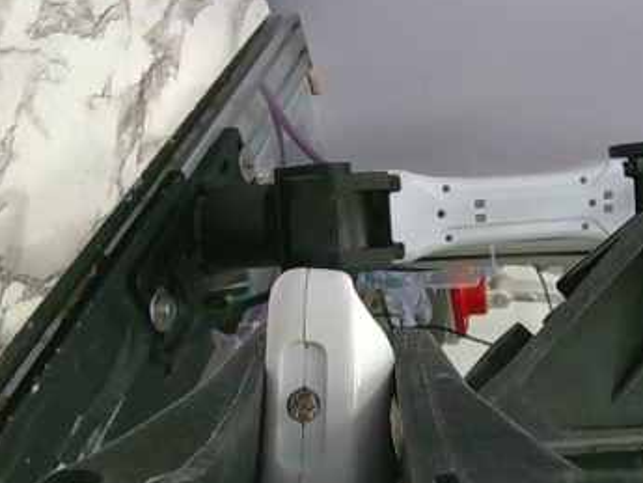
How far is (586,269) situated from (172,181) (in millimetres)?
364

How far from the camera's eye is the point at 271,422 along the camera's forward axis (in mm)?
95

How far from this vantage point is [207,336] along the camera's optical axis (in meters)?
0.563

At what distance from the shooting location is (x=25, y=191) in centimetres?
39.2

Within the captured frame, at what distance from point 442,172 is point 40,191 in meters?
0.524

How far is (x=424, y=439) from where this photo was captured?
8.7 cm

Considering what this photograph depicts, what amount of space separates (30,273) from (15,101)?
0.089m

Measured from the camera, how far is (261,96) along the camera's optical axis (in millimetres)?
680

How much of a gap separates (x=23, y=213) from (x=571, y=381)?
0.309 metres

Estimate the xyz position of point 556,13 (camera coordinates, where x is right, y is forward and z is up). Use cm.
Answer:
(22.7, 69.0, 21.9)

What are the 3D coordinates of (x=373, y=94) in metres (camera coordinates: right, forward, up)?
(0.057, 0.789, 0.159)

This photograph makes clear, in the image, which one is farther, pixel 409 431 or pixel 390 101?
pixel 390 101

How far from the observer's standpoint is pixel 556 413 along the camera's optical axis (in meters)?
0.168

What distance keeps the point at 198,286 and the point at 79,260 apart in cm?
12.7

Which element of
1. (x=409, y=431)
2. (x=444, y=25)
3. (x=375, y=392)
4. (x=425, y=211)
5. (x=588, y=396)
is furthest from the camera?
(x=444, y=25)

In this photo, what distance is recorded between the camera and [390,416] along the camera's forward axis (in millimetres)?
95

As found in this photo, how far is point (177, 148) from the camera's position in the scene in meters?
0.540

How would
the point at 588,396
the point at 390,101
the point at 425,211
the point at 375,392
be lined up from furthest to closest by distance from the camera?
the point at 390,101 → the point at 425,211 → the point at 588,396 → the point at 375,392

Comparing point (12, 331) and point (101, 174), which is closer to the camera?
point (12, 331)

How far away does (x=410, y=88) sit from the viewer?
0.776 m

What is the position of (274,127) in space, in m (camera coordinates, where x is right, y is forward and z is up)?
(-0.044, 0.707, 0.109)

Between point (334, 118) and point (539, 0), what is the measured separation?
253 millimetres

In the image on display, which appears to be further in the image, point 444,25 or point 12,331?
point 444,25
